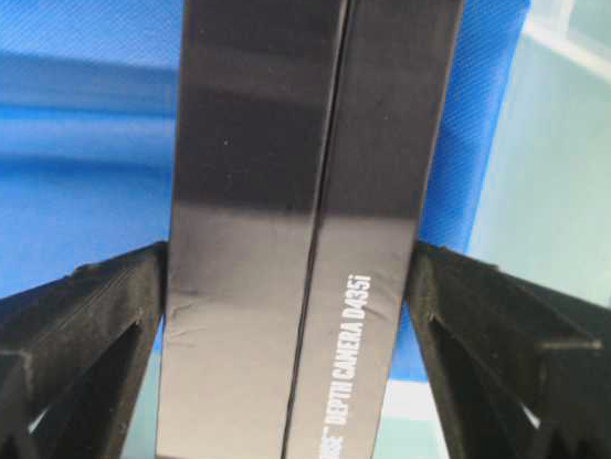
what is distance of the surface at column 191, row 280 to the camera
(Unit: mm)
147mm

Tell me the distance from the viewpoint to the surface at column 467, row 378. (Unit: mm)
130mm

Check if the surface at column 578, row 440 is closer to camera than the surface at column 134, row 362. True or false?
True

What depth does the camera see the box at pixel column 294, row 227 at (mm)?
143mm

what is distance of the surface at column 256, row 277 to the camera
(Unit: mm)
147mm

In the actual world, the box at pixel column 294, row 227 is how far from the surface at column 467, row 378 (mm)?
44mm

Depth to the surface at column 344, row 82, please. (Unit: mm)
133mm

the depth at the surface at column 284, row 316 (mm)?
151mm

